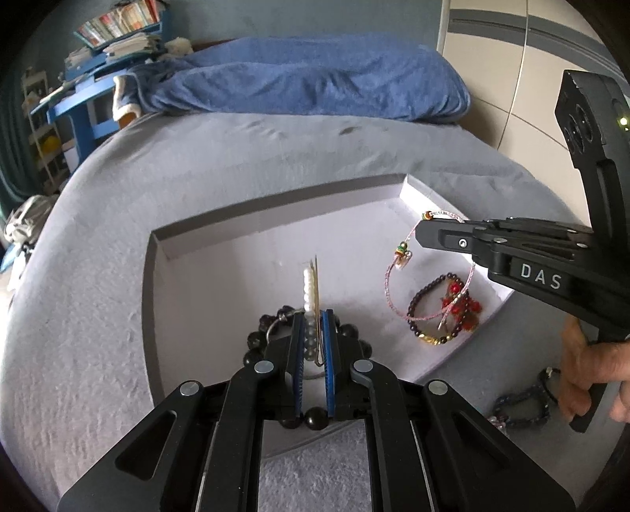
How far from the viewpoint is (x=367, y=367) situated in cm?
7.8

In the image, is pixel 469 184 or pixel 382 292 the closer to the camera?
pixel 382 292

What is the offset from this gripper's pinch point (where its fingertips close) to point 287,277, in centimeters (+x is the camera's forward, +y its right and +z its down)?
(6.7, -2.2, -2.1)

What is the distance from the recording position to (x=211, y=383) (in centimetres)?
13.2

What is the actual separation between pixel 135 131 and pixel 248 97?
0.39 m

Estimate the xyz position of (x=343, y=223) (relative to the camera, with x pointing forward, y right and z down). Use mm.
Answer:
(249, 29, -39)

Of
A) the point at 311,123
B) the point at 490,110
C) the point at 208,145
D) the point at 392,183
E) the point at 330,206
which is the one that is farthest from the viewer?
the point at 490,110

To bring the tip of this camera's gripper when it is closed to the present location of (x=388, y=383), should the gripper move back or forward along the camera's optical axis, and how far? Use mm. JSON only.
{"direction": "back", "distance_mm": 61}

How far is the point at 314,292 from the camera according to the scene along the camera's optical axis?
0.432 ft

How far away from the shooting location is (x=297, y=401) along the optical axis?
70mm

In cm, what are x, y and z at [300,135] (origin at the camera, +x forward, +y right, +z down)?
(45.9, -3.1, -26.0)

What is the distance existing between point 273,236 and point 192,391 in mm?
178

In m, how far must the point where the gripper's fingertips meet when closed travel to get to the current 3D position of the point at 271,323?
0.04

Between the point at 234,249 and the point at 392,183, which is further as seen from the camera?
the point at 392,183

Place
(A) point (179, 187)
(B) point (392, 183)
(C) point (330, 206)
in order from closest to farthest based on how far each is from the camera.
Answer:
(C) point (330, 206) < (B) point (392, 183) < (A) point (179, 187)

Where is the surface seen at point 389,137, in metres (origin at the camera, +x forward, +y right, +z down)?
(0.521, 0.182, -0.301)

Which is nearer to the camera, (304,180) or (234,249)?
(234,249)

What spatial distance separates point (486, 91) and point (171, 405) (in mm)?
1835

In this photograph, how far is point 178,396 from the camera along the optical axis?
6.1cm

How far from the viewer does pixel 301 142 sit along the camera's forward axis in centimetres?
42.5

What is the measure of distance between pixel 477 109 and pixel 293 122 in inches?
55.40

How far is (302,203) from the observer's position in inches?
9.30

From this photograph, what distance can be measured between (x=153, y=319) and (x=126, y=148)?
512 mm

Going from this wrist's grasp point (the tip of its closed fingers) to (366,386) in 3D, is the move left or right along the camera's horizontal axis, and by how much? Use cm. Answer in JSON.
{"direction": "right", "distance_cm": 1.8}

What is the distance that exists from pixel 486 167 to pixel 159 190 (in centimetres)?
70.4

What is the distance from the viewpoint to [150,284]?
149 millimetres

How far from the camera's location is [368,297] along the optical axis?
18.9cm
